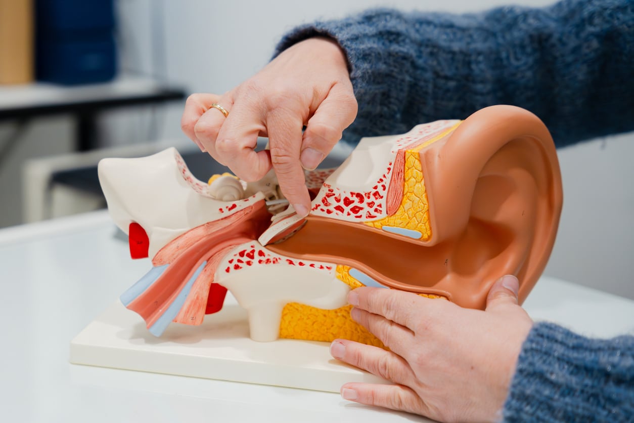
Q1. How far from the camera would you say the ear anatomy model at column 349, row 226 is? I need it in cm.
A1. 70.1 centimetres

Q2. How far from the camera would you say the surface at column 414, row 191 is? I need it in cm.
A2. 67.9 centimetres

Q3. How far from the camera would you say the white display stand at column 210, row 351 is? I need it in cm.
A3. 70.4 centimetres

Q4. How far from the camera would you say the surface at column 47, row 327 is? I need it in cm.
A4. 76.9 centimetres

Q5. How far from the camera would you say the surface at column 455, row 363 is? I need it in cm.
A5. 62.4 centimetres

